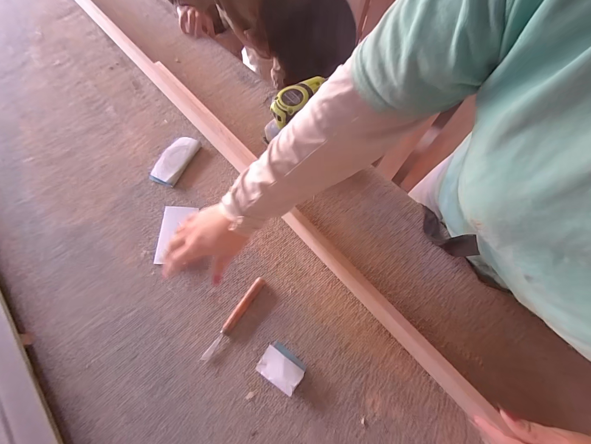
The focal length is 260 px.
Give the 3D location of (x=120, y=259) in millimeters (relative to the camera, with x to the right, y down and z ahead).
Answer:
(-327, 70, 484)

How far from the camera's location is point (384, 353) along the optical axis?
0.411 m

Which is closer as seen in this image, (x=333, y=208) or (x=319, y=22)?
(x=333, y=208)

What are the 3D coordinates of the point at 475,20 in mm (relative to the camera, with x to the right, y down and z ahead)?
(111, -124, 159)

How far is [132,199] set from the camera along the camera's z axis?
526 mm

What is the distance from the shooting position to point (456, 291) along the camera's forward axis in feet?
1.405

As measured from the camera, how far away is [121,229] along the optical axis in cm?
50.4

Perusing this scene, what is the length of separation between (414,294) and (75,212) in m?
0.662

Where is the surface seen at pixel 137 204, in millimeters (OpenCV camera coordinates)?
(-318, -36, 522)

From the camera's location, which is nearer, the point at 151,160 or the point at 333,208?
the point at 333,208

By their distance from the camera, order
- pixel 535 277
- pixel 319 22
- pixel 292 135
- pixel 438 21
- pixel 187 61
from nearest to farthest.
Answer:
pixel 438 21
pixel 535 277
pixel 292 135
pixel 187 61
pixel 319 22

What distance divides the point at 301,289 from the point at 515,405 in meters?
0.347

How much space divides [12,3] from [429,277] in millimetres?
1307

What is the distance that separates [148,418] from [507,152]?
0.553 metres

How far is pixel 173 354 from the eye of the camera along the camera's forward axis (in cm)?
42.4

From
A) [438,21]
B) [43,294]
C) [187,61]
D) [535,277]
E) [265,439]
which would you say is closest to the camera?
[438,21]

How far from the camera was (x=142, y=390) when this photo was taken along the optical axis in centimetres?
40.7

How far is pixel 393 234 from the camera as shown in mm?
477

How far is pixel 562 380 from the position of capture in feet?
1.239

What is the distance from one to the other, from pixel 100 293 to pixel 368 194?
1.726ft

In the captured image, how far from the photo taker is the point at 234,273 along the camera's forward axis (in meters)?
0.470

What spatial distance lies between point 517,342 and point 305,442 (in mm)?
356

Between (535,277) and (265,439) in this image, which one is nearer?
(535,277)
